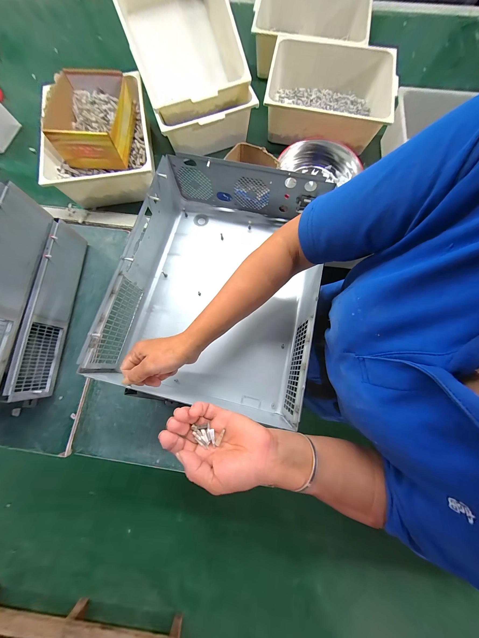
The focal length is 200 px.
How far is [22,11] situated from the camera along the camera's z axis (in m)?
0.971

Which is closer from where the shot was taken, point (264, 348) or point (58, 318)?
point (264, 348)

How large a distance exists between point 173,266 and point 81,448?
480mm

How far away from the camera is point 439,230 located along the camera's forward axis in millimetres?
161

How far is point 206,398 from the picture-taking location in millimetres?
376

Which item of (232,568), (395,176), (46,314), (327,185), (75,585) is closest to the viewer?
(395,176)

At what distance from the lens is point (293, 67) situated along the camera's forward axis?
2.221 feet

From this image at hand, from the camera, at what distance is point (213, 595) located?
43.98 inches

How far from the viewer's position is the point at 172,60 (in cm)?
65.9

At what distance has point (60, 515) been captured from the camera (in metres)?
1.095

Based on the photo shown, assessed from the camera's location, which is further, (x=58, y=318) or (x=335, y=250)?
(x=58, y=318)

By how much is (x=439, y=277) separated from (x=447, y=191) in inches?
2.44

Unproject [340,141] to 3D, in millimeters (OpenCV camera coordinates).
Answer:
(304, -533, 613)

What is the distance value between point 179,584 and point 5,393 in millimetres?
1448

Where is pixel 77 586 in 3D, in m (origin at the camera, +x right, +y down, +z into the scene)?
(-0.806, 1.331, 1.018)

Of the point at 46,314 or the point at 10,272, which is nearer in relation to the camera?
the point at 10,272

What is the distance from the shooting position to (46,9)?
96.7 centimetres

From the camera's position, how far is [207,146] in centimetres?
62.6

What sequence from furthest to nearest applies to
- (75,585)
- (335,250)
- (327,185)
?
(75,585) → (327,185) → (335,250)

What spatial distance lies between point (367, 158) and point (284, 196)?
1.976 ft

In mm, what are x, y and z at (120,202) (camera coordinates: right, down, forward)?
(-364, -355, 624)

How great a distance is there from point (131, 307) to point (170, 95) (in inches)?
33.19

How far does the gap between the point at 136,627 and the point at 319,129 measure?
216.0 centimetres
